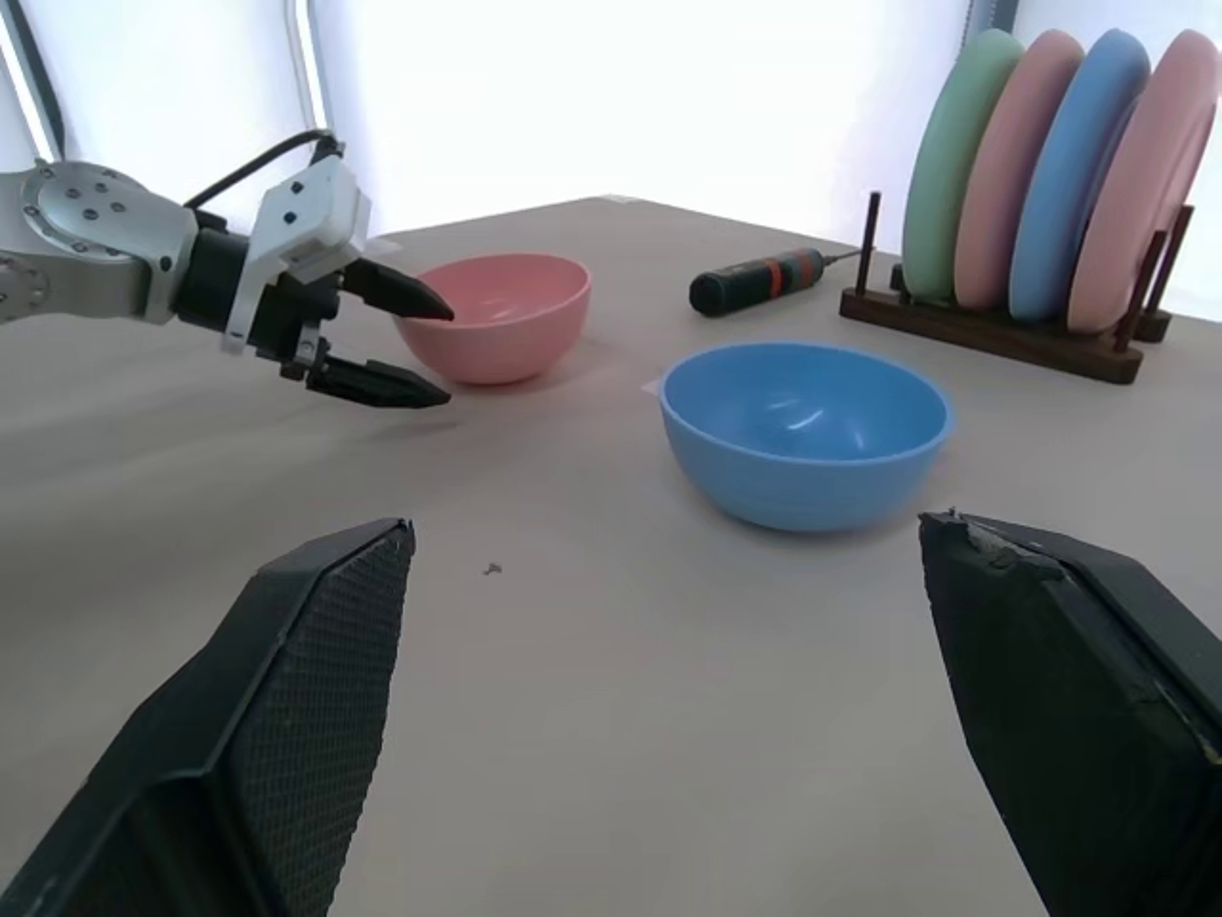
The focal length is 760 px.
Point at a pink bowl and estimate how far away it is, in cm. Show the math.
Position in the image: (506, 344)
Endpoints: (396, 319), (583, 319)
Span in pixels = 583 − 396 = 187 px
Actual span ≈ 11.2 cm
Distance = focal length × actual span ÷ span in pixels = 760 × 11.2 ÷ 187 = 45.5 cm
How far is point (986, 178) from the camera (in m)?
0.469
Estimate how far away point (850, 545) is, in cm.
33.4
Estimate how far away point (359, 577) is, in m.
0.083
